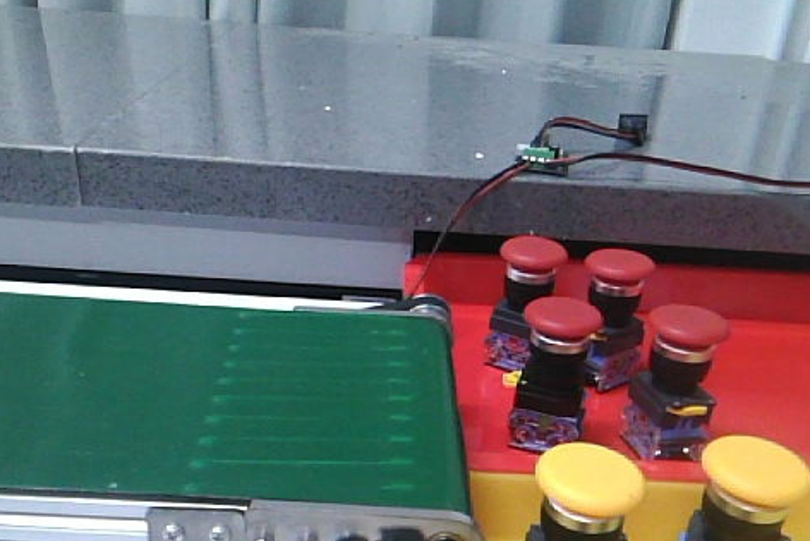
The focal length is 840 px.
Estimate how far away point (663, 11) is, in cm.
111.7
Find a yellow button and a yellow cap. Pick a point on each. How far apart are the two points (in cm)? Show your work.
Yellow button: pixel (592, 481), depth: about 29.2 cm
Yellow cap: pixel (752, 469), depth: about 30.7 cm
Offset in the image plane: about 6.1 cm
Depth offset = 30.7 - 29.2 = 1.5 cm
Straight-line distance = sqrt(offset in the image plane^2 + depth offset^2) = sqrt(6.1^2 + 1.5^2) = 6.3 cm
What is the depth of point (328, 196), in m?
0.55
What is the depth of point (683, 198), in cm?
54.1
